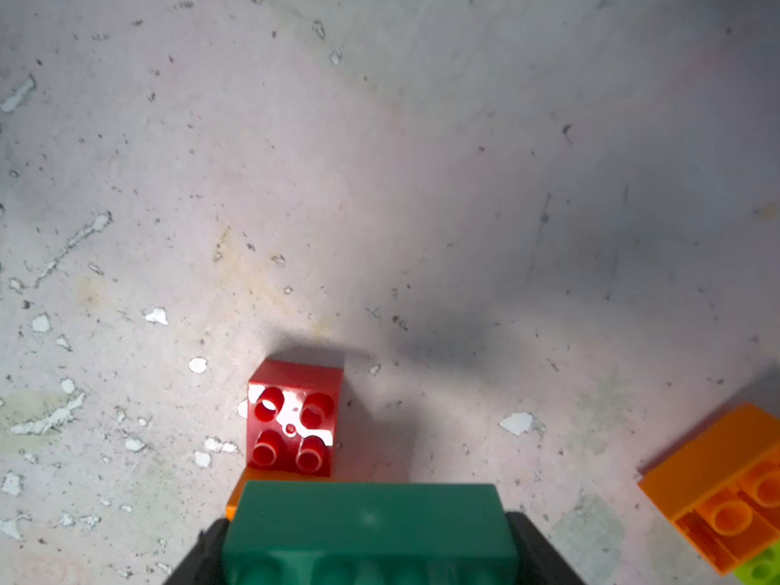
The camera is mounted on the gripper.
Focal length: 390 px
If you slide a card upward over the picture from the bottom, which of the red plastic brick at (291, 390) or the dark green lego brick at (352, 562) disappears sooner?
The dark green lego brick.
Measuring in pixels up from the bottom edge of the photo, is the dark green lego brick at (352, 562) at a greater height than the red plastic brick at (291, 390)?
No.
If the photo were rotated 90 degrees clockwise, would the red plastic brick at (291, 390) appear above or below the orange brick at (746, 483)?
Above.
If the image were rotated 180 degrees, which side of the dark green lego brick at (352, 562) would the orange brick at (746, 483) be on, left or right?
Left.
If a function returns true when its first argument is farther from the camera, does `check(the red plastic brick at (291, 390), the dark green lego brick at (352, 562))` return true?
Yes.
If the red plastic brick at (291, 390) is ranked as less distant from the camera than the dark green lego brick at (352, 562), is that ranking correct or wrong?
Wrong.
